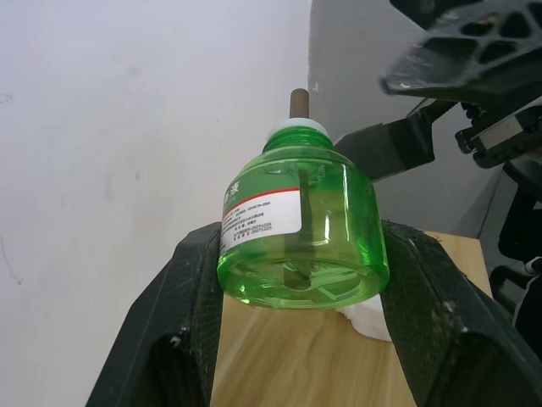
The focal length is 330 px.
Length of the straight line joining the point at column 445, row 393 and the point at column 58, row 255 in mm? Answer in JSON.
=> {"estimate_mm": 238}
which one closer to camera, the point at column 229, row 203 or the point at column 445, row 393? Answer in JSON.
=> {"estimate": "point at column 445, row 393"}
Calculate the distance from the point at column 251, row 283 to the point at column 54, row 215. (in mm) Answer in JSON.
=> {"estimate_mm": 193}
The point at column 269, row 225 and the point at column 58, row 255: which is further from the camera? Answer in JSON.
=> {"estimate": "point at column 58, row 255"}
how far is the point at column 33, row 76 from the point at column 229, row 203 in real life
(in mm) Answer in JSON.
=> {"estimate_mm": 188}
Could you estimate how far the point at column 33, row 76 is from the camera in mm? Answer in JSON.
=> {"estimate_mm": 199}
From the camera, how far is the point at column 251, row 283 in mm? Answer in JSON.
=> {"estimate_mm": 83}
